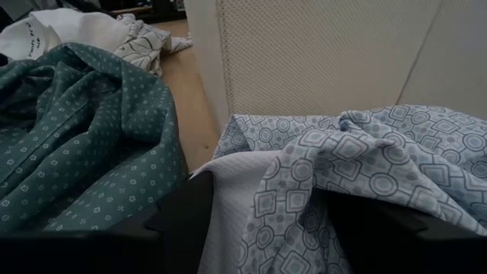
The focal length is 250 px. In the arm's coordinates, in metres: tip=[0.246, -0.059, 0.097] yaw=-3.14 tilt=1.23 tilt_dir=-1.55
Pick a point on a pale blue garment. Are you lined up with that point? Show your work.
Pale blue garment: at (285, 205)
Going straight down, the gripper lands at: (270, 179)
Gap right in the picture ≈ 0.002 m
Gap up in the picture ≈ -0.029 m
Picture right, in the arm's axes = (cos(yaw), sin(yaw)) = (cos(-3.14), sin(-3.14)) = (-1.000, -0.002)
Picture up, in the arm's axes = (-sin(yaw), cos(yaw)) = (0.002, -1.000)
Move = gap right × picture right + gap up × picture up = 0.002 × (-1.000, -0.002) + (-0.029) × (0.002, -1.000) = (-0.002, 0.029) m
Goal = tip + move = (0.246, -0.059) + (-0.002, 0.029) = (0.244, -0.030) m
Distance to move = √((-0.002)² + 0.029²) = 0.029 m
Lined up (within 0.02 m)? 0.029 ≥ 0.02, so no
